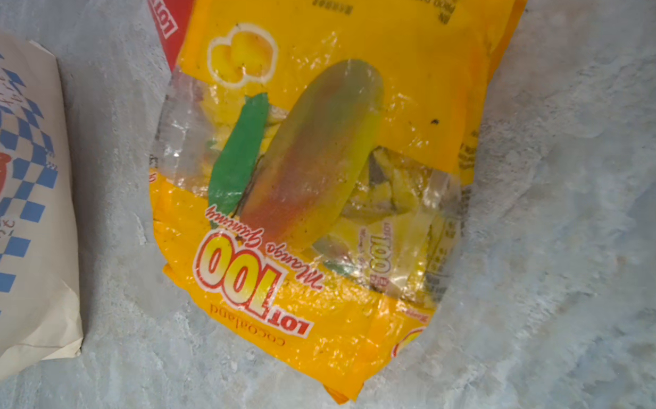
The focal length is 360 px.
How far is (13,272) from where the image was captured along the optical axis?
0.239 m

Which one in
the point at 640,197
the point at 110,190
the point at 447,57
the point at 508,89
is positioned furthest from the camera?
the point at 110,190

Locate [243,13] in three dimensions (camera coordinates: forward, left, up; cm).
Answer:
(14.7, 3.3, 6.9)

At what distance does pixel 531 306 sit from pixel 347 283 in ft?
0.282

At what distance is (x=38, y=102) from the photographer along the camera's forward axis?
26.5cm

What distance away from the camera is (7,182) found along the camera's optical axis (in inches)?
8.85

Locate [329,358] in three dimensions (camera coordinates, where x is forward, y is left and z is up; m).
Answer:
(0.158, 0.000, -0.066)

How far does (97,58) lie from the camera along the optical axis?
0.304 metres

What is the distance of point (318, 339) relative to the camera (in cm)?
15.8

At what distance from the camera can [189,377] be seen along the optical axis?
24.6 cm

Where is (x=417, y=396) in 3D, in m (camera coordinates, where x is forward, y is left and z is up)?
(0.176, -0.046, -0.092)

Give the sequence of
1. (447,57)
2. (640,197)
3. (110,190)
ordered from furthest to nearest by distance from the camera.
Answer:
(110,190), (640,197), (447,57)

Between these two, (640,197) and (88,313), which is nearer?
(640,197)

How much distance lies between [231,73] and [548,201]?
5.72 inches

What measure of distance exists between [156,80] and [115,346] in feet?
0.652

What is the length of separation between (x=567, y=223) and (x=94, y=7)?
36.8cm

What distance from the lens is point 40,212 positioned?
24.8cm

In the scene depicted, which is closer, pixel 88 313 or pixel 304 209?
pixel 304 209

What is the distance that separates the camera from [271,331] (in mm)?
166

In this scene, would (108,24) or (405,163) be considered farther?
(108,24)

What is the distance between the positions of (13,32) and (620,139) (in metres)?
0.500

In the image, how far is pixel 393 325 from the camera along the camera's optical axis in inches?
5.54

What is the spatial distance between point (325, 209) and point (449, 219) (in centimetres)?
4.8
